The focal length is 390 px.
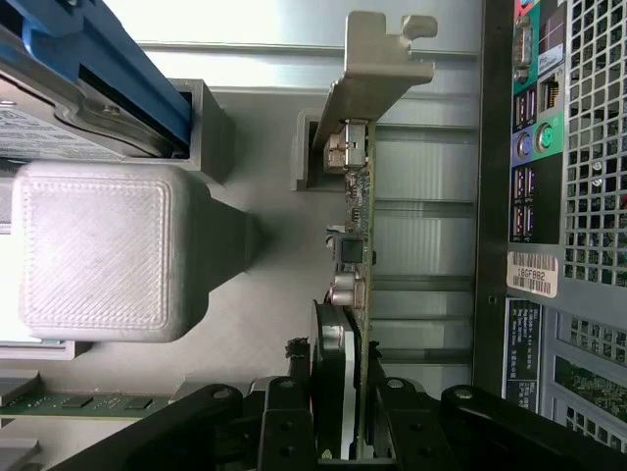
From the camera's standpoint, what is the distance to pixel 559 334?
0.181m

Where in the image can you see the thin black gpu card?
[358, 225]

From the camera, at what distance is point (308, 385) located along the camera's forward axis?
0.380 ft

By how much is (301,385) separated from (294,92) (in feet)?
0.495

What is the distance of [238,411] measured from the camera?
9.9 cm

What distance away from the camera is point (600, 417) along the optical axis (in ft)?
0.506

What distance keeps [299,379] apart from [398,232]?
11.3 cm

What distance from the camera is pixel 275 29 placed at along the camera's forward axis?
0.664 ft

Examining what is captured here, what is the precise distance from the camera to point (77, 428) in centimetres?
19.9

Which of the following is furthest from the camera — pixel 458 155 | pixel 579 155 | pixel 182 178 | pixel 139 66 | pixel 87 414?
pixel 458 155

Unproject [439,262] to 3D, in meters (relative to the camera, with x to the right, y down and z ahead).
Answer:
(0.068, 0.012, 0.207)

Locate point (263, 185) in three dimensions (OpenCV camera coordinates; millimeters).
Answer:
(-26, -28, 200)

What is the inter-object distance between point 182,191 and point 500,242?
0.565ft

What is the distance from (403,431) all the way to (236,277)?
0.133 metres

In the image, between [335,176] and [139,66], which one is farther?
[335,176]

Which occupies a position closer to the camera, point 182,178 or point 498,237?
point 182,178

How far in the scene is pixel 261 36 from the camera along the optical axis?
7.98 inches

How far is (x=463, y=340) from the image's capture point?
8.17 inches
